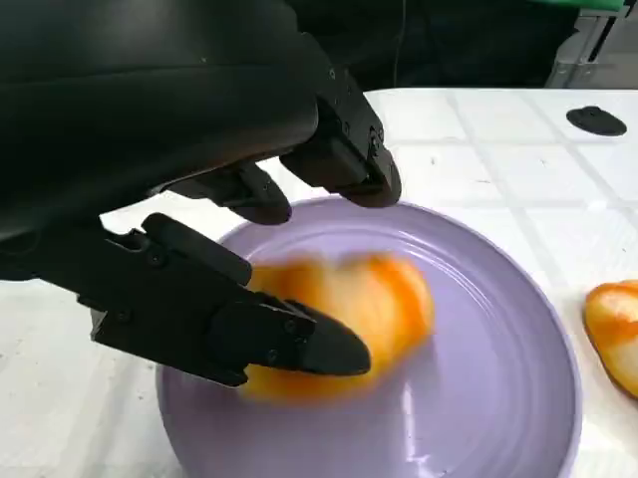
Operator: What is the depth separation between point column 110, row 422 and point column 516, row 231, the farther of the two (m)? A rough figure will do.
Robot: 0.10 m
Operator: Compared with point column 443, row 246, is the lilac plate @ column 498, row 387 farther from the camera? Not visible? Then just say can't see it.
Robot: no
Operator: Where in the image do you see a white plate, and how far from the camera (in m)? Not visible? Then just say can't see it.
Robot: can't see it
